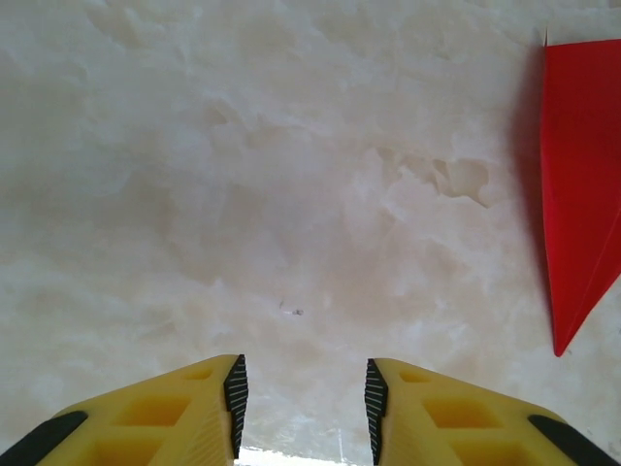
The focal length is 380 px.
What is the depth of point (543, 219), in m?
0.244
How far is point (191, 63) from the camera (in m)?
0.195
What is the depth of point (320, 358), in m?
0.203
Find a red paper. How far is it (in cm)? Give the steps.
Pixel: (580, 112)
Edge pixels: (581, 44), (581, 325)
Size in the image = 325 − 44 = 281 px
Real size ≈ 18.1 cm
Distance = focal length × real size ÷ size in the image = 380 × 18.1 ÷ 281 = 24.5 cm
